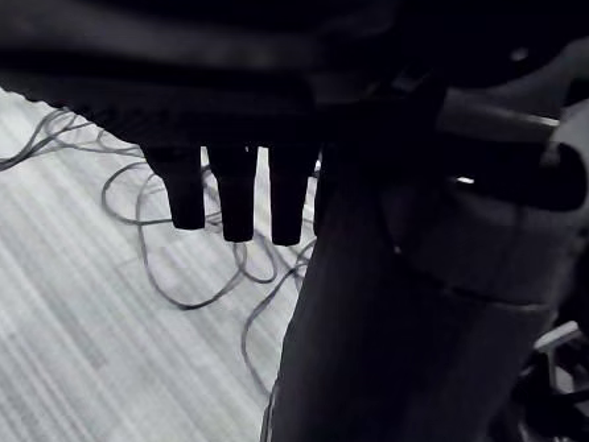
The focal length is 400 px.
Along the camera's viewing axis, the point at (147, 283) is 70.0 cm out.
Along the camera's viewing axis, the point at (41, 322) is 58.5 cm out.
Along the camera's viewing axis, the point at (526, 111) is 5.6 cm out.
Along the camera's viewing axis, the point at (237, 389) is 63.6 cm out.
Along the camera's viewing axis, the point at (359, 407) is 6.9 cm out.
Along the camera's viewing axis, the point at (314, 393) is 7.5 cm out.
